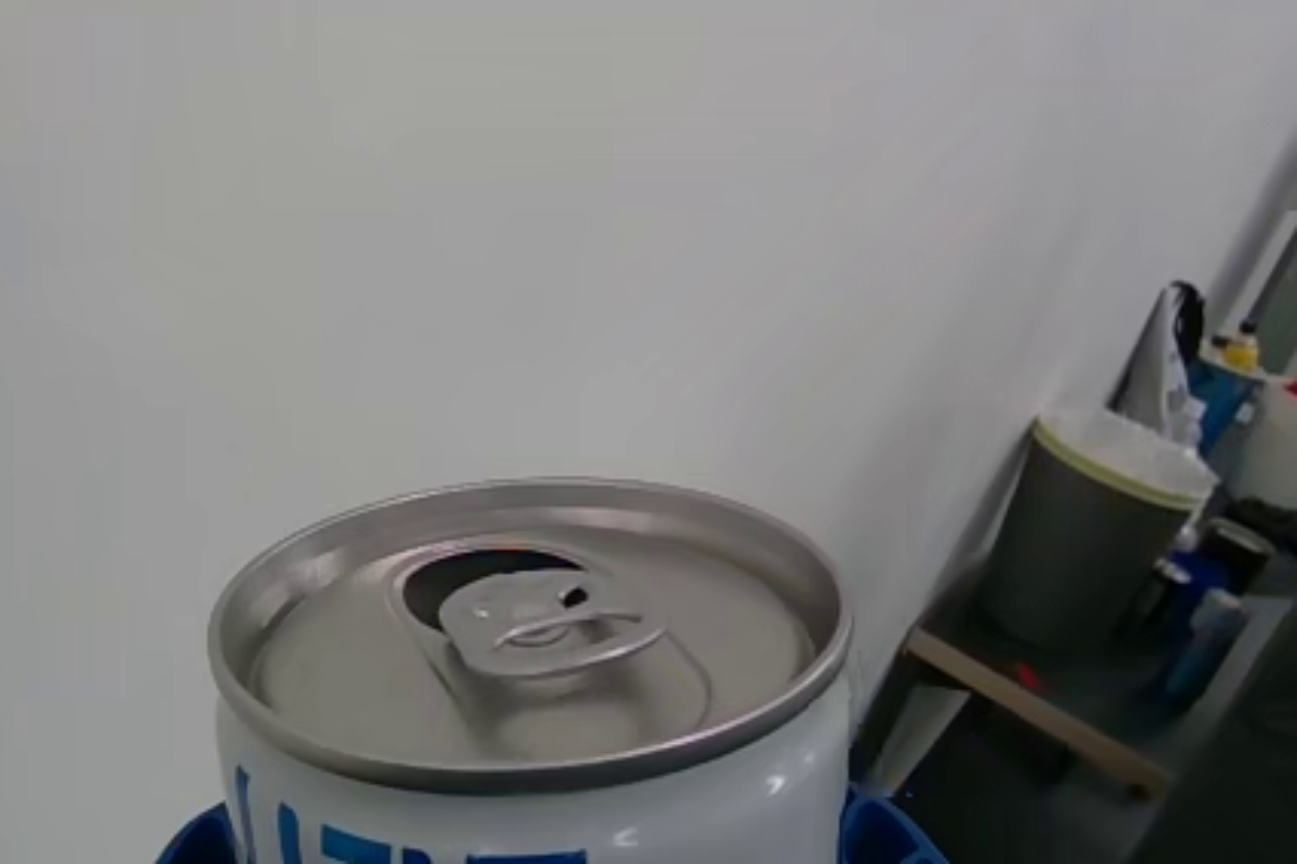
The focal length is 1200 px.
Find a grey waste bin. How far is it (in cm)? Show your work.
Location: (1084, 517)
Edges: (1029, 642), (1137, 426)
Apparent size = sqrt((1137 - 1029)^2 + (642 - 426)^2) = 241 px
Physical size ≈ 28.5 cm
Depth = focal length * physical size / apparent size = 1200 * 28.5 / 241 = 141.9 cm
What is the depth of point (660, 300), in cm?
47.4
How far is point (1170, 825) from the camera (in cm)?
100.8
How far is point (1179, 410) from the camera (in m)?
1.931
